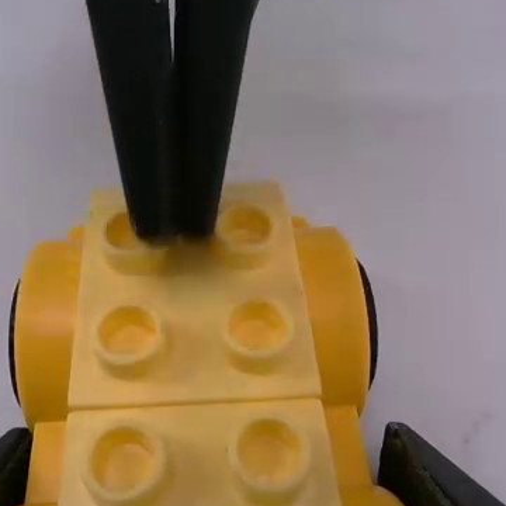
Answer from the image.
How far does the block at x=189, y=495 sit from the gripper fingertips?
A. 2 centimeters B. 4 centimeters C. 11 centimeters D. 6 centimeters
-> B
